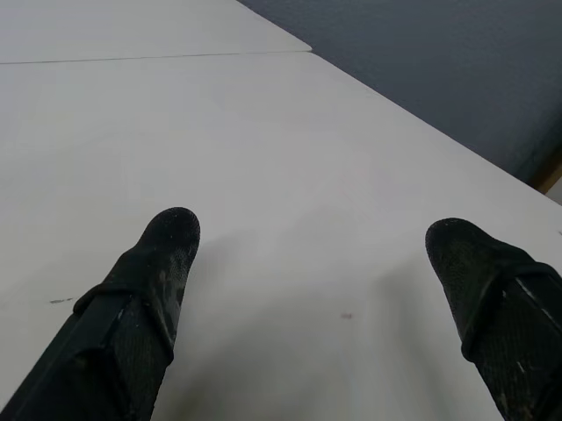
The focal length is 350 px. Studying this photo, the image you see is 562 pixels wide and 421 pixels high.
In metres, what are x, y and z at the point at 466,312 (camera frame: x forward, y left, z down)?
(0.080, -0.044, 0.024)

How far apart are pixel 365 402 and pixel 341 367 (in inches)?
0.45

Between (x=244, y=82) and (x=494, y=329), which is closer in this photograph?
(x=494, y=329)

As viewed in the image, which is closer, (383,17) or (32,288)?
(32,288)

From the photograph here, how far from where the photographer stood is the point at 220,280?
0.121 metres

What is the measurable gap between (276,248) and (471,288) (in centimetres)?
7.4

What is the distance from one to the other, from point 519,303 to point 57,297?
0.394 feet

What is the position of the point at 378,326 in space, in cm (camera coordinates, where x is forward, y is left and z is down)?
(11.9, -3.4, 4.1)

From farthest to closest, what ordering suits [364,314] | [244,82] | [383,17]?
[383,17] → [244,82] → [364,314]

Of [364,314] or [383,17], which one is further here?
[383,17]

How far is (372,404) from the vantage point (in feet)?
0.324

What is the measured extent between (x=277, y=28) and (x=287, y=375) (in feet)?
1.362

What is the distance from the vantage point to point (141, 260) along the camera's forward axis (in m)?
0.073

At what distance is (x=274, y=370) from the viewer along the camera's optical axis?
0.334ft

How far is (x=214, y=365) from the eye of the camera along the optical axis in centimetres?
9.9

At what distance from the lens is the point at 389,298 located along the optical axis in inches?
5.04

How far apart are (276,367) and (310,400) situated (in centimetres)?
1.3

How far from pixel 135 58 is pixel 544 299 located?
282 mm

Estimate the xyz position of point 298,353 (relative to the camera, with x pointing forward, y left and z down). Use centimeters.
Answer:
(10.8, -0.6, 4.5)

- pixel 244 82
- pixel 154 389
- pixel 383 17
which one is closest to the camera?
pixel 154 389

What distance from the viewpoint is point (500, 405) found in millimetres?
69

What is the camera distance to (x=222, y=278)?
0.121 metres

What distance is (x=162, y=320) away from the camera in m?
0.071
